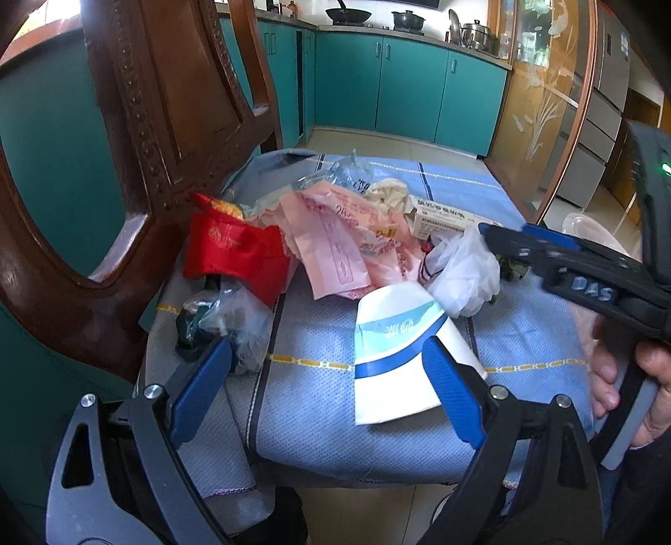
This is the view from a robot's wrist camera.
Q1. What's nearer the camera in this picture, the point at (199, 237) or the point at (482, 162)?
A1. the point at (199, 237)

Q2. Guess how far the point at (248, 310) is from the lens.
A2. 16.2 cm

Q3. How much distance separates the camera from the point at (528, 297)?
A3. 20.6 cm

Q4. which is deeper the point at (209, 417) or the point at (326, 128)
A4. the point at (326, 128)

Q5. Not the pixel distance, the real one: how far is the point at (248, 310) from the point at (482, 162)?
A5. 194.9 cm

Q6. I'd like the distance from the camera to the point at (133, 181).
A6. 12.8 cm

